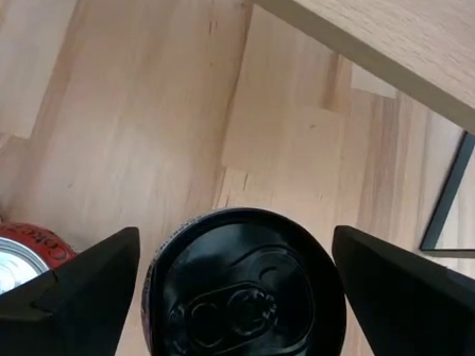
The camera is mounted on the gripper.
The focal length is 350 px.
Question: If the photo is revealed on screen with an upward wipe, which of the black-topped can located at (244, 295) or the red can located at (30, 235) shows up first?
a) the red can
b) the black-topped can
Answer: b

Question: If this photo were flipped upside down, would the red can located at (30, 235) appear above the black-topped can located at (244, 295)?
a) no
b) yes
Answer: a

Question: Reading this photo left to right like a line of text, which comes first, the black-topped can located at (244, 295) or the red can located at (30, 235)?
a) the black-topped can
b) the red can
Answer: b

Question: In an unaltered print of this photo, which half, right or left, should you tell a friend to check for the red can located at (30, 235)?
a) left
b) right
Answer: a

